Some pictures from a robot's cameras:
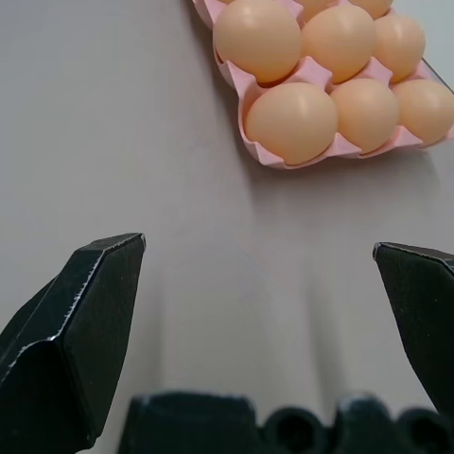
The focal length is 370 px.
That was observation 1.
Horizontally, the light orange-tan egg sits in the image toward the right.
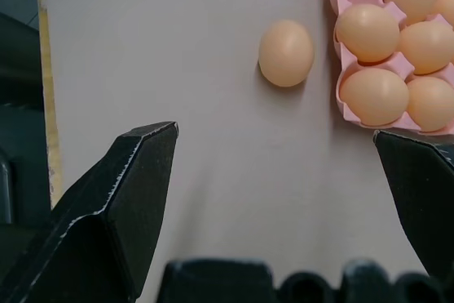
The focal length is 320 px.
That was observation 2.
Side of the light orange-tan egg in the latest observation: right.
